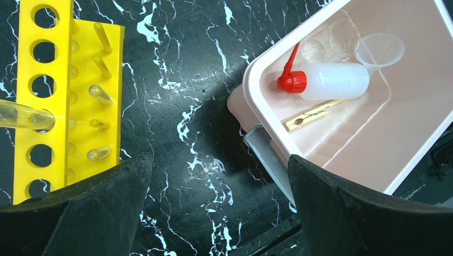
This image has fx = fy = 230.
Operator: 500mm forward along the gripper axis — would that still leave it short of the funnel at (380, 53)?
Robot: No.
Operator: What left-right shift would put the TCP in line with the funnel at (380, 53)? (Unit: mm)
Robot: right: 253
